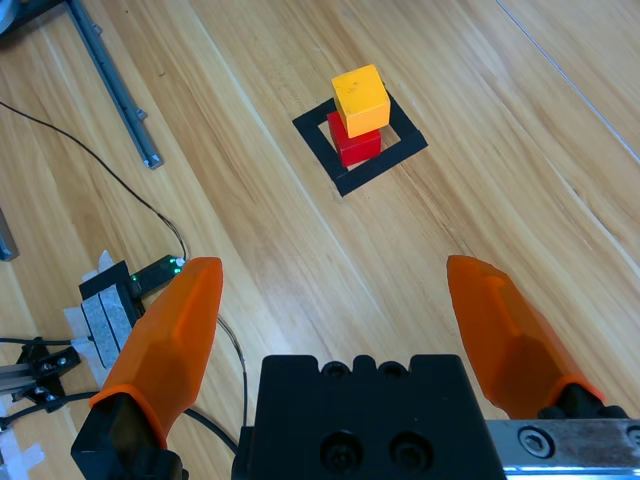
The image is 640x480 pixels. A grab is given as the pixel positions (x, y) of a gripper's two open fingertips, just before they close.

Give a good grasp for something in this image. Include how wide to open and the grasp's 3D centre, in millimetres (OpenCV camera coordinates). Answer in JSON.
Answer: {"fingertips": [[327, 131], [394, 92]], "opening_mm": 71, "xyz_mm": [38, -124, 357]}

